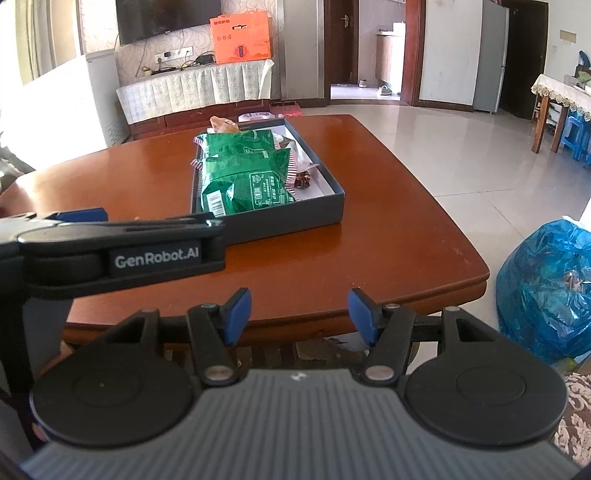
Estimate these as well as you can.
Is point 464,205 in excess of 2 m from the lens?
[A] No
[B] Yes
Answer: [A] No
